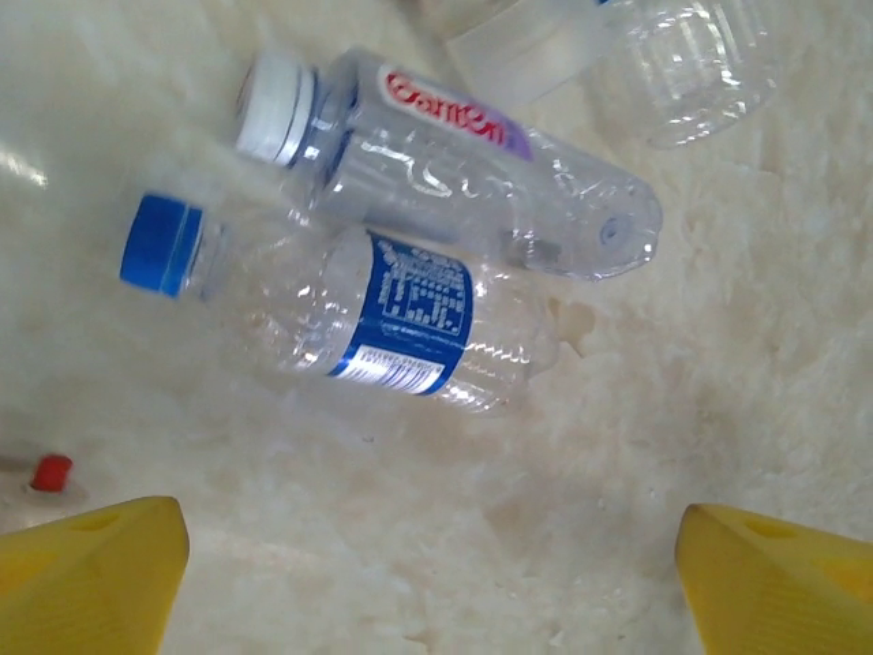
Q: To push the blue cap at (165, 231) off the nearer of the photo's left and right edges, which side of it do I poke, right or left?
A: right
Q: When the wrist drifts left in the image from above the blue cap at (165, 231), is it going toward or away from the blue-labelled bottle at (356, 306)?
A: away from
